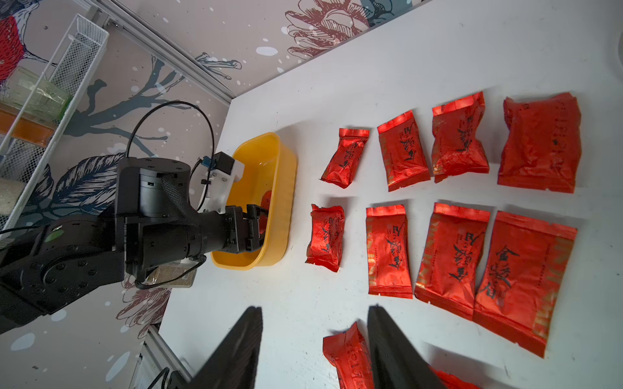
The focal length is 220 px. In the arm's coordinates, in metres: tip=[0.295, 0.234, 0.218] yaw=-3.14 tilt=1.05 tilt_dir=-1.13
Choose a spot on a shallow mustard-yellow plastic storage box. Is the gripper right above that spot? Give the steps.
Shallow mustard-yellow plastic storage box: at (269, 159)
Going straight down, the gripper lands at: (423, 309)
Offset right in the image ≈ -0.273 m
Offset up in the image ≈ 0.284 m
Image right, in the arm's axes = (cos(yaw), sin(yaw)) = (cos(-3.14), sin(-3.14)) = (-1.000, -0.002)
Image up, in the arm's axes = (-sin(yaw), cos(yaw)) = (0.002, -1.000)
Move = offset right × image right + offset up × image up = -0.273 × (-1.000, -0.002) + 0.284 × (0.002, -1.000) = (0.274, -0.283) m
Target = tip + move = (0.295, 0.234) + (0.274, -0.283) = (0.569, -0.049) m
Length of the move = √(0.274² + (-0.283)²) = 0.394 m
Lined up (within 0.02 m)? 0.394 ≥ 0.02, so no
